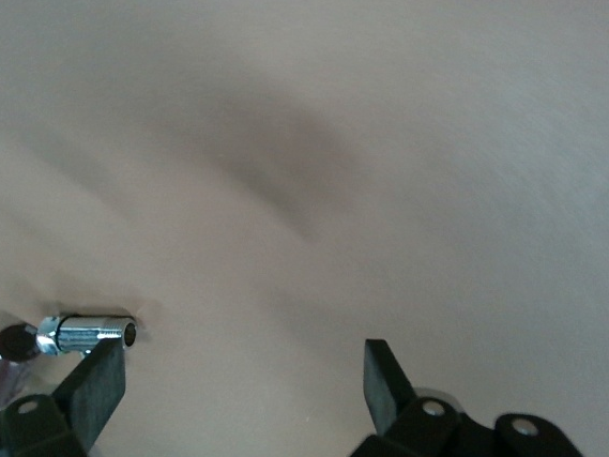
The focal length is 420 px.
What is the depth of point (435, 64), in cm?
17.0
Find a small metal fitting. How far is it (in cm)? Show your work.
Position in the image: (65, 334)
Endpoints: (36, 335), (135, 335)
Span in the image = 135 − 36 = 99 px
Actual span ≈ 6.0 cm
Depth = focal length × actual span / span in the image = 420 × 6.0 / 99 = 25.5 cm
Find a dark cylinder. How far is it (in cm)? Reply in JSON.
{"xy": [5, 371], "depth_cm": 26.6}
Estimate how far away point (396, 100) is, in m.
0.18
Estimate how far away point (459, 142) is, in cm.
18.1
